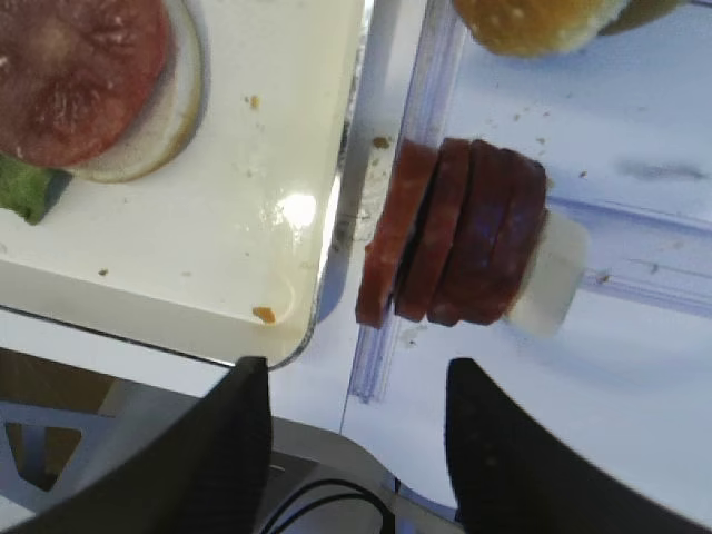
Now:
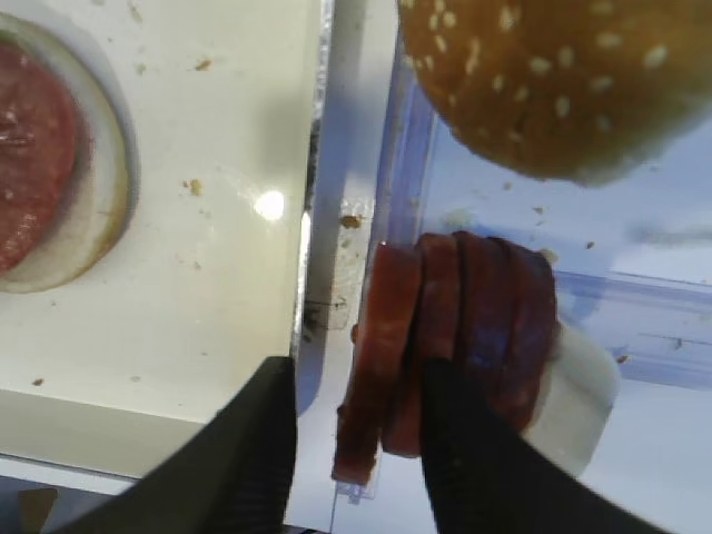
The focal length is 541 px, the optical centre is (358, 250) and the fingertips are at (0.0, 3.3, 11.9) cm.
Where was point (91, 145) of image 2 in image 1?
[177, 53]
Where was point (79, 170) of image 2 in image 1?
[164, 75]
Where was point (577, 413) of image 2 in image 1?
[556, 278]
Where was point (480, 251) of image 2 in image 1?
[488, 149]
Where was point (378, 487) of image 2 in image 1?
[387, 390]
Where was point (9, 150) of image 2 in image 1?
[115, 48]
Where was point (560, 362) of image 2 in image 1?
[545, 242]
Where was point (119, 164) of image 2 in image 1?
[196, 74]
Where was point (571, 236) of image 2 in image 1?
[568, 165]
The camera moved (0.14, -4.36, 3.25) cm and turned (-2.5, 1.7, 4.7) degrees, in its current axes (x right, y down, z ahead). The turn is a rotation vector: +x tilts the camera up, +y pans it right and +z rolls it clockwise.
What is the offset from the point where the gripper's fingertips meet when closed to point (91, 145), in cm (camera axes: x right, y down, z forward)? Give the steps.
Match in image 1: (177, 53)
Lens distortion: small
Without the rotation = (177, 53) rotated by (2.5, -1.7, -4.7) degrees = (139, 40)
Parallax in y = 40 − 145 = -105 px
Pixels from centre = 40 − 250 = -210 px
Depth = (focal length × move down − pixels from centre × move ahead) ÷ parallax = (541 × (-4.36) − (-210) × 3.25) ÷ (-105) = (-2358.76 − (-682.5)) ÷ (-105) = -1676.26 ÷ (-105) = 16.0 cm
Right of the camera = (x − centre x) × depth ÷ focal length = (91 − 358) × 16.0 ÷ 541 = -7.9 cm
Down from the camera = (y − centre y) × depth ÷ focal length = (145 − 250) × 16.0 ÷ 541 = -3.1 cm
From the fingertips = (right, down, depth) − fingertips = (-7.9, -3.1, 16.0) − (0.0, 3.3, 11.9) = (-7.9, -6.4, 4.1) cm
If I closed now, would that point be between the fingertips? no
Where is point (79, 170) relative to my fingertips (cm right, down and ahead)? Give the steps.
Match in image 1: (164, 75)
Lens distortion: small
Without the rotation = (164, 75) rotated by (2.5, -1.7, -4.7) degrees = (128, 64)
Parallax in y = 64 − 170 = -106 px
Pixels from centre = 64 − 250 = -186 px
Depth = (focal length × move down − pixels from centre × move ahead) ÷ parallax = (541 × (-4.36) − (-186) × 3.25) ÷ (-106) = (-2358.76 − (-604.5)) ÷ (-106) = -1754.26 ÷ (-106) = 16.5 cm
Right of the camera = (x − centre x) × depth ÷ focal length = (79 − 358) × 16.5 ÷ 541 = -8.5 cm
Down from the camera = (y − centre y) × depth ÷ focal length = (170 − 250) × 16.5 ÷ 541 = -2.4 cm
From the fingertips = (right, down, depth) − fingertips = (-8.5, -2.4, 16.5) − (0.0, 3.3, 11.9) = (-8.5, -5.7, 4.6) cm
If I closed now, would that point be between the fingertips? no
